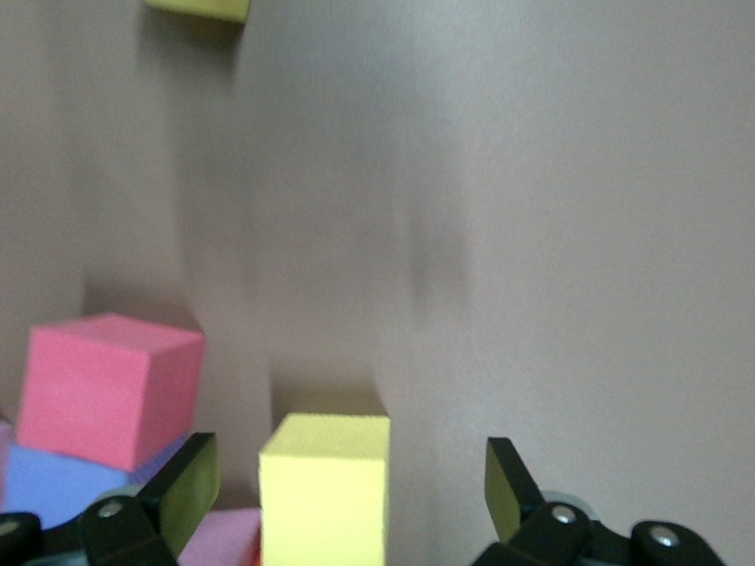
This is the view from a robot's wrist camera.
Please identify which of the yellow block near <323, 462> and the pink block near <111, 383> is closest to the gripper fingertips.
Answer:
the yellow block
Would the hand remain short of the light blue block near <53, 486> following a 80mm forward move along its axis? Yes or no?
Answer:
no
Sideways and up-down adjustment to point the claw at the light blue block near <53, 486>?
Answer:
left by 136mm; down by 30mm
